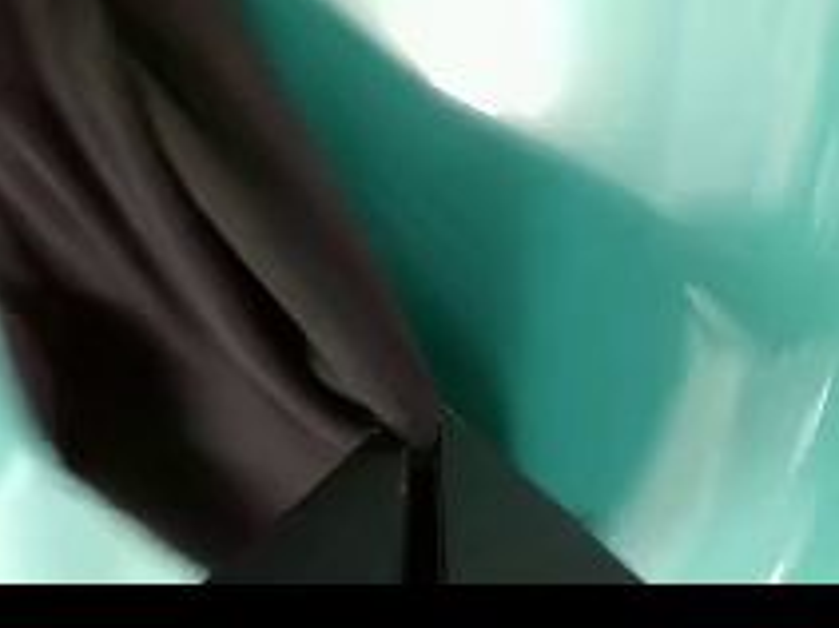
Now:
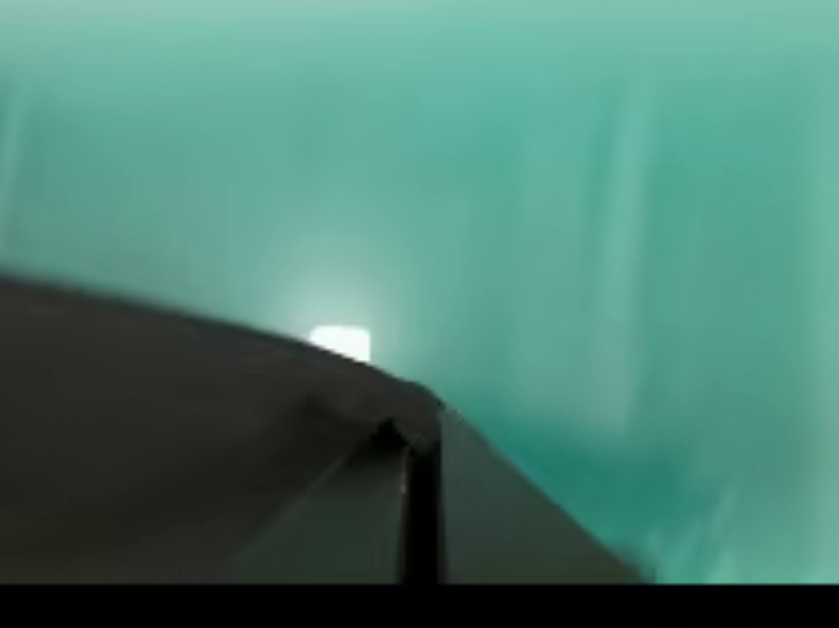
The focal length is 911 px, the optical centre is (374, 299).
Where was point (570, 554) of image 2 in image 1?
on the gripper
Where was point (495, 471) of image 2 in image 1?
on the gripper
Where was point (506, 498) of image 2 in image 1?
on the gripper
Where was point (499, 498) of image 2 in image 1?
on the gripper
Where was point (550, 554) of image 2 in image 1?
on the gripper
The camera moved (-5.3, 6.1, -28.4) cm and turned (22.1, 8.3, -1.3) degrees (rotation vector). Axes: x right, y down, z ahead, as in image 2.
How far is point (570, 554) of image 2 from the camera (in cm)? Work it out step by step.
Same point in image 1: it moves with the camera, so can't triangulate
Estimated depth ≈ 11.3 cm
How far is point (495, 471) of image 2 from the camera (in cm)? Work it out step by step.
Same point in image 1: it moves with the camera, so can't triangulate
Estimated depth ≈ 13.9 cm
